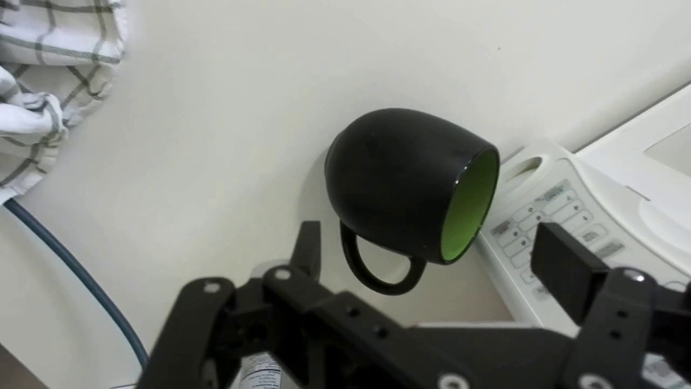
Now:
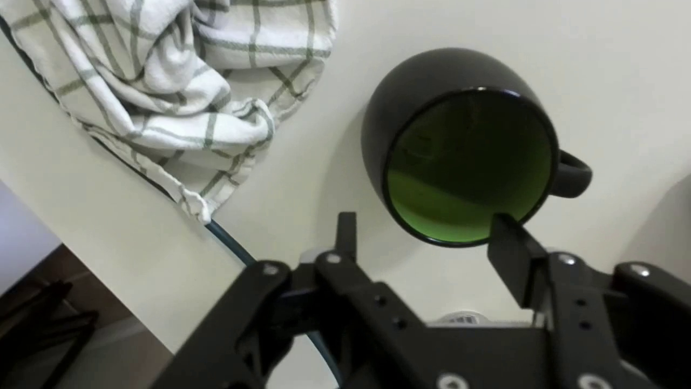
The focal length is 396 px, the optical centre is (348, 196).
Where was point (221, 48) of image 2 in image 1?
[8, 44]
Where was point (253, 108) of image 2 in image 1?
[45, 102]
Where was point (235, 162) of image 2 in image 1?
[34, 151]
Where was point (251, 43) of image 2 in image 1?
[37, 42]
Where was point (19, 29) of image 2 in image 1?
out of view
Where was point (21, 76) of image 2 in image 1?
out of view
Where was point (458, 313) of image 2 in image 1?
hidden
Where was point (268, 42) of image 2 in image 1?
[55, 43]
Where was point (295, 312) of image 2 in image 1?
on the gripper
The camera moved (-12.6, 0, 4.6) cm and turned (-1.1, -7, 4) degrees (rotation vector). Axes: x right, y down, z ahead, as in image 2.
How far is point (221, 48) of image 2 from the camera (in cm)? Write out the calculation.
In image 1: (8, 44)
Lens distortion: small
Without the rotation = (8, 44) rotated by (1.1, 7, -4) degrees = (74, 70)
Parallax in x = 74 - 221 = -147 px
Pixels from centre = 74 - 348 = -274 px
Depth = (focal length * move right - pixels from centre * move ahead) / parallax = (396 * (-12.6) - (-274) * 4.6) / (-147) = (-4989.6 - (-1260.4)) / (-147) = -3729.2 / (-147) = 25.4 cm
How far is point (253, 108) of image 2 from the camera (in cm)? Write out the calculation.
In image 1: (45, 102)
Lens distortion: small
Without the rotation = (45, 102) rotated by (1.1, 7, -4) degrees = (109, 120)
Parallax in x = 109 - 253 = -144 px
Pixels from centre = 109 - 348 = -239 px
Depth = (focal length * move right - pixels from centre * move ahead) / parallax = (396 * (-12.6) - (-239) * 4.6) / (-144) = (-4989.6 - (-1099.4)) / (-144) = -3890.2 / (-144) = 27.0 cm
